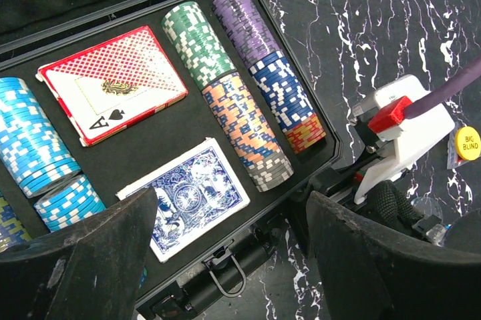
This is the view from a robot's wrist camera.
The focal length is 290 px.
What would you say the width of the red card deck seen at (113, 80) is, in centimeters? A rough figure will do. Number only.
9
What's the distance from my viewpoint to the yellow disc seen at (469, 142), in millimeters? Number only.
418
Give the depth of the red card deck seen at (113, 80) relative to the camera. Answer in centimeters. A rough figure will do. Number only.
22
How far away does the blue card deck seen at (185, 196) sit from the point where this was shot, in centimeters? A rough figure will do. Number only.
23
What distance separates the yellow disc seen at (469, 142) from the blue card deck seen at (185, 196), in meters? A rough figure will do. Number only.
0.43
